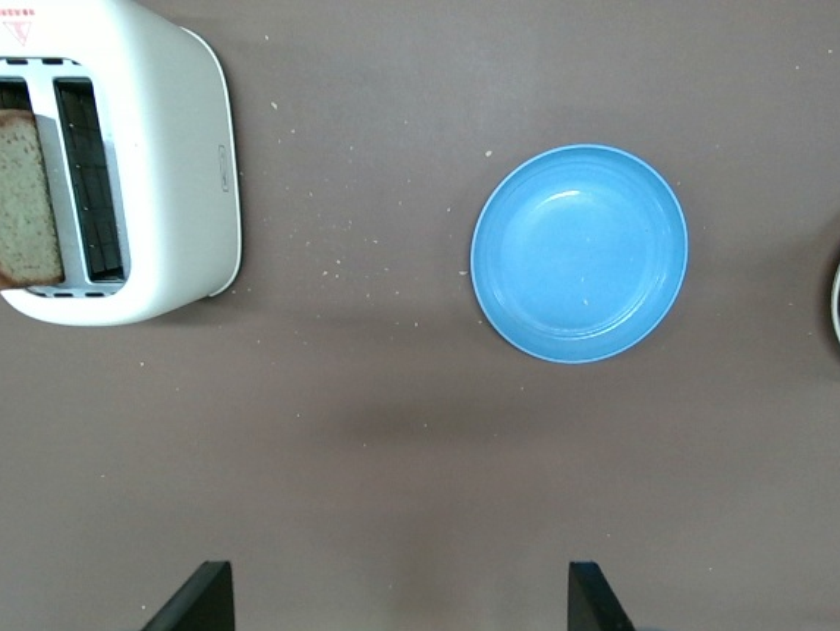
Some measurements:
Getting the fingertips onto the white toaster at pixel [126, 94] requires moving 18.8 cm left, 21.2 cm up and 21.2 cm forward.
Before approaching the slice at pixel [12, 241], the arm must first move 25.3 cm left and 11.8 cm up.
The lateral move that lines the hand up with the blue plate at pixel [578, 257] is 14.1 cm right.
The remaining forward travel before the fingers are even with the slice at pixel [12, 241] is 19.3 cm.
